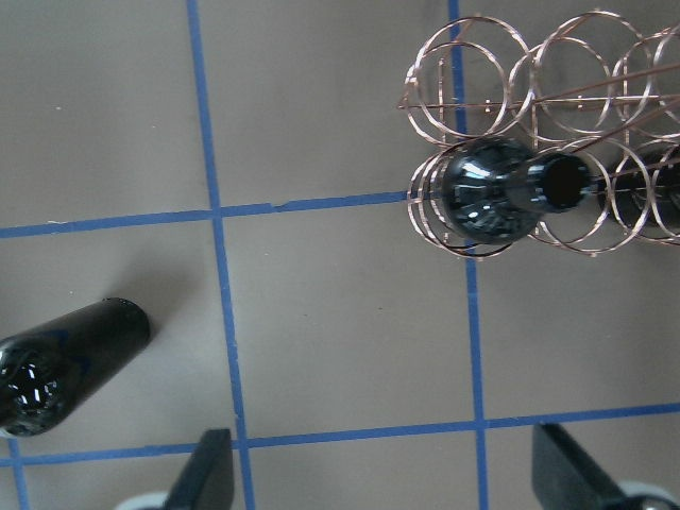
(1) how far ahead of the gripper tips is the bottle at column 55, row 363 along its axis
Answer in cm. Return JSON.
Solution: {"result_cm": 18.0}
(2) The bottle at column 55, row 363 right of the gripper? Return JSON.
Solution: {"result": false}
